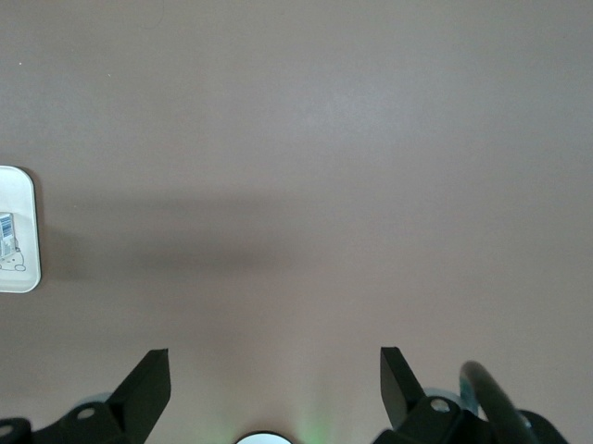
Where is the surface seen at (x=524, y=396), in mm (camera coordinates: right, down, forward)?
(446, 342, 700)

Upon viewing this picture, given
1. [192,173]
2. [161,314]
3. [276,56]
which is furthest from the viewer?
[161,314]

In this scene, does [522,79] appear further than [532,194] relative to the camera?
No

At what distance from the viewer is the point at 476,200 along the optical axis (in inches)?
24.13

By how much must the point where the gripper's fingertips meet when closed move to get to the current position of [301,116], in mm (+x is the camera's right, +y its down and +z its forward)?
(15, -233, 414)

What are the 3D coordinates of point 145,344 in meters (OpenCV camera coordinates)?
(-0.285, 0.225, 0.660)

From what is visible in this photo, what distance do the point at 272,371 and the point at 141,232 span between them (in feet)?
1.152

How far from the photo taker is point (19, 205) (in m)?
0.594

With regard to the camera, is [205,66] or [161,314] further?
[161,314]

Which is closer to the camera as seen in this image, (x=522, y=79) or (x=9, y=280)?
(x=522, y=79)

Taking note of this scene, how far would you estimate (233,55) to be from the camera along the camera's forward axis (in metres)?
0.557

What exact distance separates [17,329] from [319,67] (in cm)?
70.7

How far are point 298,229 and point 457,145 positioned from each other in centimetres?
29.9

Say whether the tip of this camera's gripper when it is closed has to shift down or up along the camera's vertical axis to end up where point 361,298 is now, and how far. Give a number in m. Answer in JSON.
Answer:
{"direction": "down", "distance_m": 0.076}

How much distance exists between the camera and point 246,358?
670 mm

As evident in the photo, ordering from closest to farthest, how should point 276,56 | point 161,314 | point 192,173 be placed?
point 276,56, point 192,173, point 161,314

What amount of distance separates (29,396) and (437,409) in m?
0.844

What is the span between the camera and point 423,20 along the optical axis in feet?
1.804

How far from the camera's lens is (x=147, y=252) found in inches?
24.48

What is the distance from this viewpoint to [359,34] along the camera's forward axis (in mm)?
553

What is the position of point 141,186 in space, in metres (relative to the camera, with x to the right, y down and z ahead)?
(-0.263, -0.062, 0.598)

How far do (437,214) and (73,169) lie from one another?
0.618 metres

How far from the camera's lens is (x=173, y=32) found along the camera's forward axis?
0.548 metres

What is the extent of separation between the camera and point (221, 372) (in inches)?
26.60

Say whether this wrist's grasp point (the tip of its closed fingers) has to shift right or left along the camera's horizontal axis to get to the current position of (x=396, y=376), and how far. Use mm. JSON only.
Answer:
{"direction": "right", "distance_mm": 45}

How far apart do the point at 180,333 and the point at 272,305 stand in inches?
7.06

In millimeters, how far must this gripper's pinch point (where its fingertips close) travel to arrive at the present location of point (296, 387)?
581
